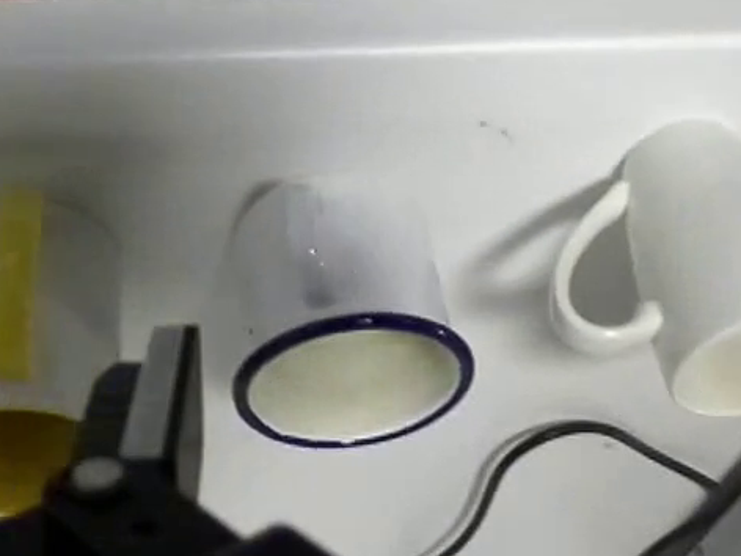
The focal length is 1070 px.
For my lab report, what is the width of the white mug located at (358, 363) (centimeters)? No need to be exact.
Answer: I'd put it at 7 centimeters.
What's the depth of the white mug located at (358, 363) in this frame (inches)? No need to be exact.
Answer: 16 inches or so.
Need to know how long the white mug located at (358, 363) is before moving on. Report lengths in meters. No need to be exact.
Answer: Around 0.11 meters, longest side.
